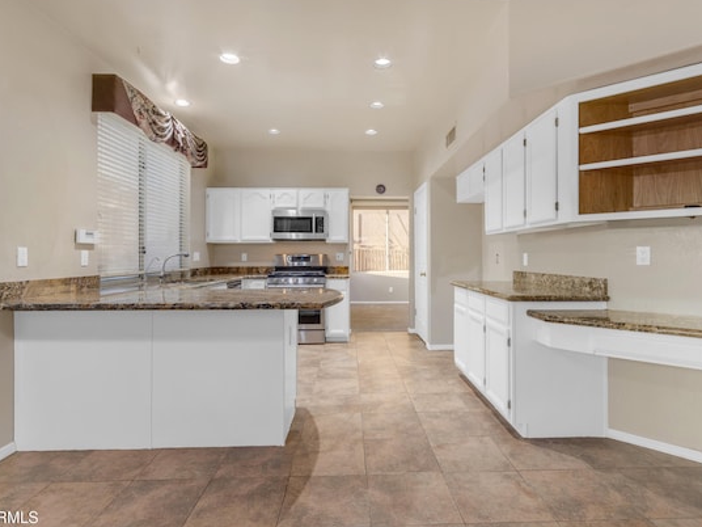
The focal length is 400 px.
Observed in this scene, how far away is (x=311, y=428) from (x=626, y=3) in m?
3.04

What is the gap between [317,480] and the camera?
80.0 inches

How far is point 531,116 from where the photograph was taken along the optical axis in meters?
2.66

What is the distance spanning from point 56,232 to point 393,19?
2594 millimetres

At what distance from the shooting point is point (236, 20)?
8.50 feet

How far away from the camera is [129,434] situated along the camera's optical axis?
2372mm

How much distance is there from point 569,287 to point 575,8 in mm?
1726

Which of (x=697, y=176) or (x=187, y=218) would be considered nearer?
(x=697, y=176)

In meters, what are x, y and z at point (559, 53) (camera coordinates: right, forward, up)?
(1.17, 2.18, 1.18)

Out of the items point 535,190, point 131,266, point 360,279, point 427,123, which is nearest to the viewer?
point 535,190

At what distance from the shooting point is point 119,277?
345 cm

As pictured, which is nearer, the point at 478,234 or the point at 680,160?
the point at 680,160

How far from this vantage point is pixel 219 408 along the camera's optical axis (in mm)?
2367

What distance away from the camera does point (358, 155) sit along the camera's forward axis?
5.77 m

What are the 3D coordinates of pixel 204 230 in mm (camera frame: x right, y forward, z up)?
(-1972, 5430, 452)

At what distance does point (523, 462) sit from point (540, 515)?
1.53ft

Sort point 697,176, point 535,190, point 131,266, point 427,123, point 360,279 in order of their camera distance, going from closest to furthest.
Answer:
point 697,176 < point 535,190 < point 131,266 < point 427,123 < point 360,279

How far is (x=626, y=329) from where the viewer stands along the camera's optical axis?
1.95m

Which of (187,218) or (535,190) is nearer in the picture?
(535,190)

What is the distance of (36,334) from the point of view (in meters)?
2.34

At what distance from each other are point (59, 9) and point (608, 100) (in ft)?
11.1

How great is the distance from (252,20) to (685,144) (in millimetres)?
2706

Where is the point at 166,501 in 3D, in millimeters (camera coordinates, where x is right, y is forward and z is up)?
(-857, 1879, -1111)
